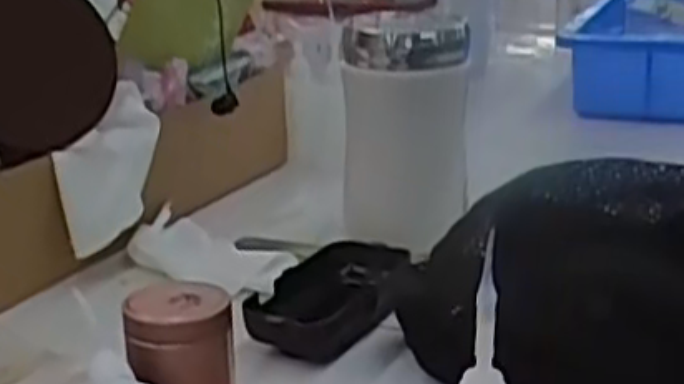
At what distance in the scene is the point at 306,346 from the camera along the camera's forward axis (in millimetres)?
528

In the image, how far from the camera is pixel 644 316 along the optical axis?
0.443 m

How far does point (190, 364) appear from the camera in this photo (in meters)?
0.444

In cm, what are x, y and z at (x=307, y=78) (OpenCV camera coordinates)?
(-2.7, -8.9, 86.5)

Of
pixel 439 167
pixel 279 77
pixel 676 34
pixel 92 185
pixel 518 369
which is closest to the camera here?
pixel 518 369

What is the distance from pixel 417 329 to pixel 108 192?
212 mm

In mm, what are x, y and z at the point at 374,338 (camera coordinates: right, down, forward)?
(17, 75, 557)

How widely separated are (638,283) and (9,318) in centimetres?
32.7

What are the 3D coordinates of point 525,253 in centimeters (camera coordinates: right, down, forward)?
(8.1, 2.7, 47.6)

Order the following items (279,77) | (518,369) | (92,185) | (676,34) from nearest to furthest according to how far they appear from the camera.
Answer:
(518,369) → (92,185) → (279,77) → (676,34)

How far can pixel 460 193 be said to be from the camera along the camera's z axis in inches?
27.36

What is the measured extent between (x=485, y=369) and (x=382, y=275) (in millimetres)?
262

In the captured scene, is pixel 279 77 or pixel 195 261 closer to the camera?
pixel 195 261

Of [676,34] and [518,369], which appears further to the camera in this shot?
[676,34]

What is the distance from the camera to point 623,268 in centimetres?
46.2

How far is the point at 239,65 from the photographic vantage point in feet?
2.504

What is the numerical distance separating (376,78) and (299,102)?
0.257 m

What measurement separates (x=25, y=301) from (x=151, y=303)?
0.599 feet

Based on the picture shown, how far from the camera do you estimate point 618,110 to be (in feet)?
3.194

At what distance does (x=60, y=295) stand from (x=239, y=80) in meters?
0.241

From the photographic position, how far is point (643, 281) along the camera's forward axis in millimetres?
451

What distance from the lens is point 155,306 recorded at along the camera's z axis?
1.458ft
